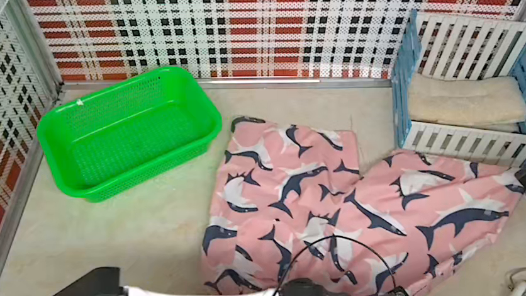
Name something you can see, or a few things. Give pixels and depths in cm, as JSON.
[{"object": "green plastic basket", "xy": [109, 143], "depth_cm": 111.0}, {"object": "beige folded towel", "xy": [447, 102], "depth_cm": 110.0}]
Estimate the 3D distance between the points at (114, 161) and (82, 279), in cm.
64.1
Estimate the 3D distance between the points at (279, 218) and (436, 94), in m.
0.528
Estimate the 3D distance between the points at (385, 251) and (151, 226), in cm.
48.0
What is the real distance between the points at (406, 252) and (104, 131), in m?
0.741
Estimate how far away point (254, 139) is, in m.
1.099
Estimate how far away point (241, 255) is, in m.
0.924
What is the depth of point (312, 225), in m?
0.949
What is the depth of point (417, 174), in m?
0.976
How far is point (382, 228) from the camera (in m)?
0.930
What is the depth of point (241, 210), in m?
0.989
